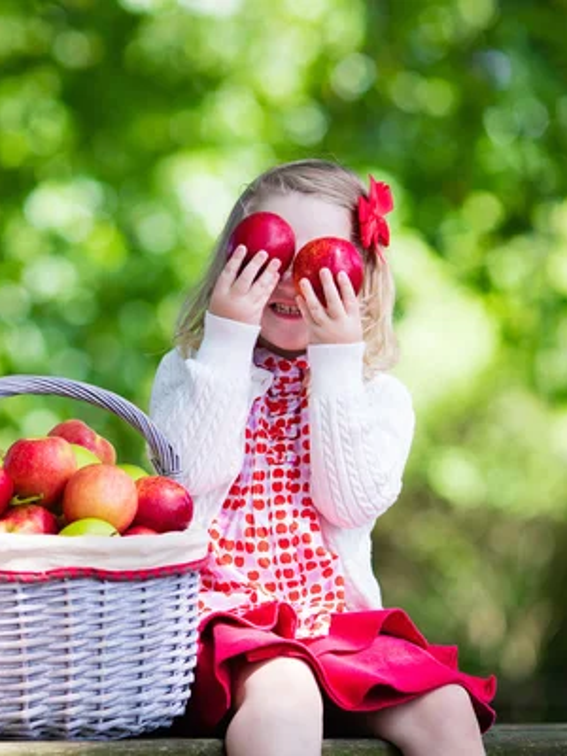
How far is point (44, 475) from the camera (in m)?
5.672
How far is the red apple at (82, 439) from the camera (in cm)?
620.3
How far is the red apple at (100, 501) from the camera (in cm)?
543.7
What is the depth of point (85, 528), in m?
5.348
